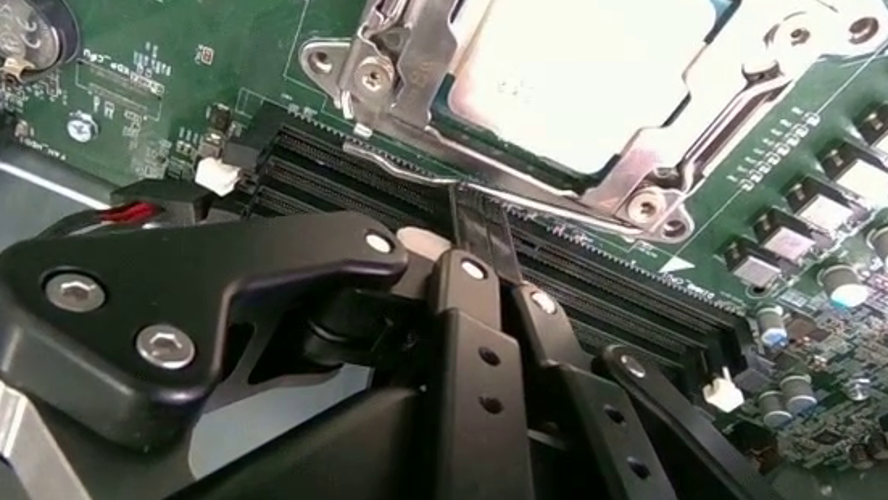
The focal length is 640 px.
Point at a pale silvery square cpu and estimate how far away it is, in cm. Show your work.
Position in the image: (597, 41)
Opposite edges: (489, 5), (679, 104)
Span in pixels = √((679 − 489)² + (104 − 5)²) = 214 px
Actual span ≈ 4.4 cm
Distance from the camera = focal length × actual span ÷ span in pixels = 640 × 4.4 ÷ 214 = 13.2 cm
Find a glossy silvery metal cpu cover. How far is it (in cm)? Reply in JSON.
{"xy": [740, 75], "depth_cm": 12.5}
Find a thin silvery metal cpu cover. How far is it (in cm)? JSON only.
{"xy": [780, 50], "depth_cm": 12.0}
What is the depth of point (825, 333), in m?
0.173
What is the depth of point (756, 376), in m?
0.161
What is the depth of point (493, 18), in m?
0.123
